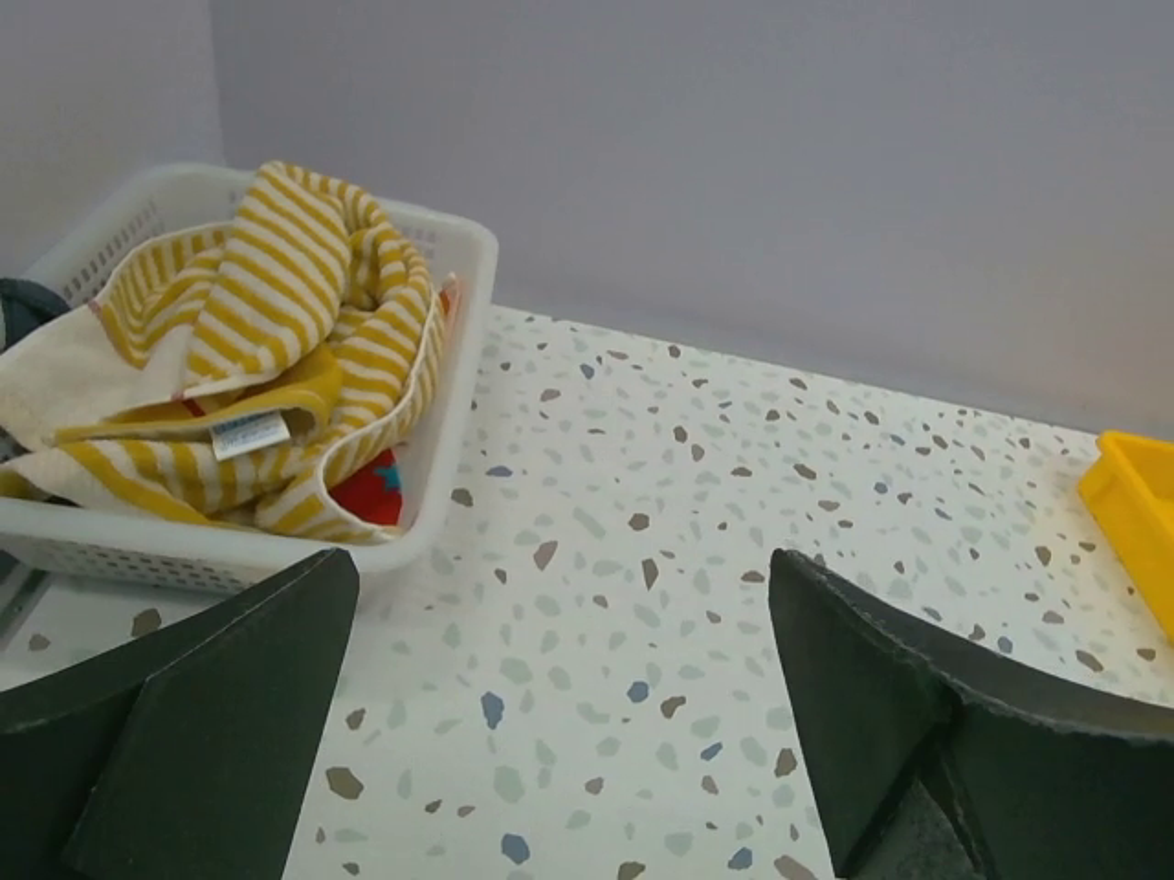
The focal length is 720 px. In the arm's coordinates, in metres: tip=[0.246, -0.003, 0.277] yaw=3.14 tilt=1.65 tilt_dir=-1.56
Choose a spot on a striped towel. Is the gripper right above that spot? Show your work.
Striped towel: at (299, 310)
Going straight down, the gripper lands: below the picture
Error right in the picture ≈ -0.132 m
Error up in the picture ≈ 0.259 m
Picture right, in the arm's axes = (cos(yaw), sin(yaw)) = (cos(3.14), sin(3.14)) = (-1.000, 0.002)
Picture up, in the arm's axes = (-sin(yaw), cos(yaw)) = (-0.002, -1.000)
Move = error right × picture right + error up × picture up = -0.132 × (-1.000, 0.002) + 0.259 × (-0.002, -1.000) = (0.131, -0.259) m
Target = tip + move = (0.246, -0.003) + (0.131, -0.259) = (0.377, -0.262) m
Distance to move = √(0.131² + (-0.259)²) = 0.290 m
Lined up (within 0.02 m)? 0.290 ≥ 0.02, so no
